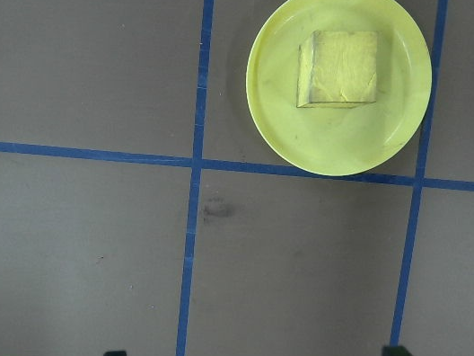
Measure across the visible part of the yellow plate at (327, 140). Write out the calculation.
Actual span ≈ 18.2 cm
Edges: (246, 81), (430, 81)
Apparent span = 430 − 246 = 184 px
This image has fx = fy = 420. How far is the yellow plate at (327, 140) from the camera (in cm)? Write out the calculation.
Distance from the camera = focal length × actual span / apparent span = 420 × 18.2 / 184 = 41.5 cm
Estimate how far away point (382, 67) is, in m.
0.421
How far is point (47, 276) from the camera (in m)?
0.445
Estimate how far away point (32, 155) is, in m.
0.427
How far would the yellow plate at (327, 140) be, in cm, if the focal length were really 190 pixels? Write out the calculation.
Distance from the camera = focal length × actual span / apparent span = 190 × 18.2 / 184 = 18.8 cm
